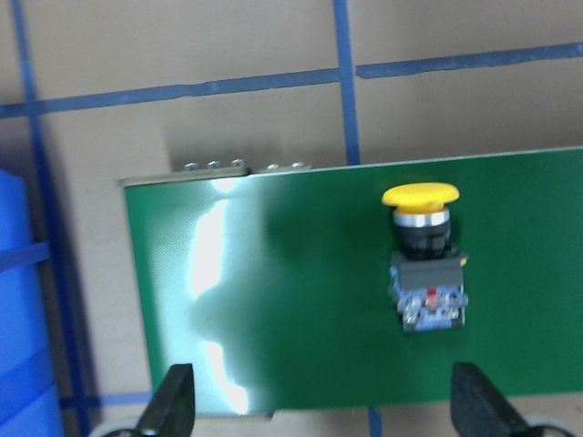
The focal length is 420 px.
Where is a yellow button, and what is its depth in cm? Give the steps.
Position in the image: (428, 198)
Opposite edges: (382, 200), (458, 196)
Apparent span = sqrt((458 - 382)**2 + (200 - 196)**2) = 76 px
Real span ~ 4.4 cm
Depth = focal length * real span / apparent span = 420 * 4.4 / 76 = 24.3 cm
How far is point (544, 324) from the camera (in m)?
0.256
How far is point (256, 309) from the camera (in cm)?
26.3
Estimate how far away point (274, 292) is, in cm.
26.2
